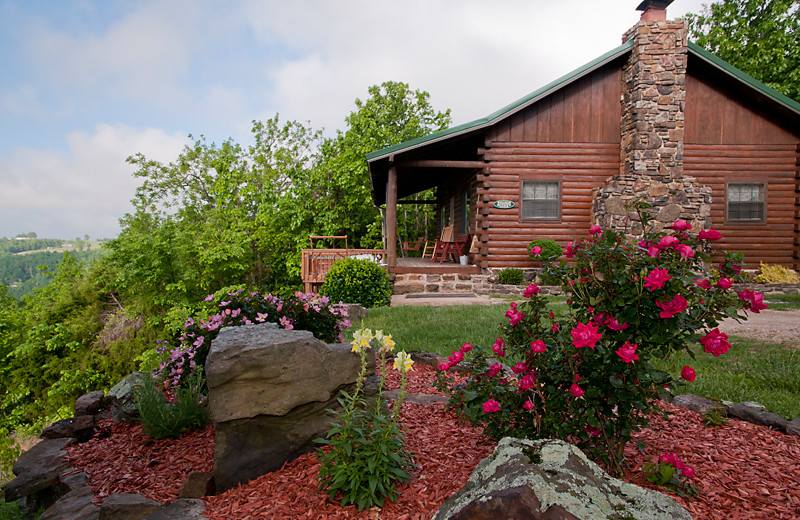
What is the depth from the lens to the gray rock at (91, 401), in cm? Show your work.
Opposite edges: (74, 403), (103, 403)
True span parallel to the image plane ≈ 28.2 cm
Span in the image = 103 - 74 = 29 px
Focal length ≈ 450 px
Distance = focal length * true span / span in the image = 450 * 28.2 / 29 = 437.6 cm
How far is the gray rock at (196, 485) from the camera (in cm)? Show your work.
Opposite edges: (180, 488), (215, 488)
True span parallel to the image plane ≈ 20.6 cm
Span in the image = 215 - 180 = 35 px
Distance = focal length * true span / span in the image = 450 * 20.6 / 35 = 264.9 cm
